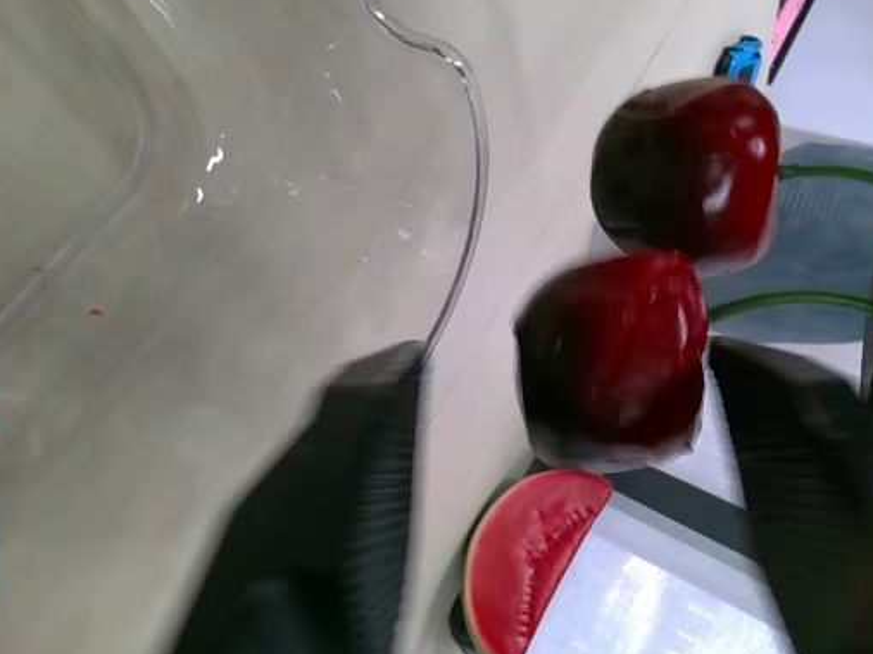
### In the real world, how wide is the red cherry at column 615, row 333?
about 2.3 centimetres

### How far from the camera would you say the red cherry at column 615, row 333 is?
about 8.1 centimetres

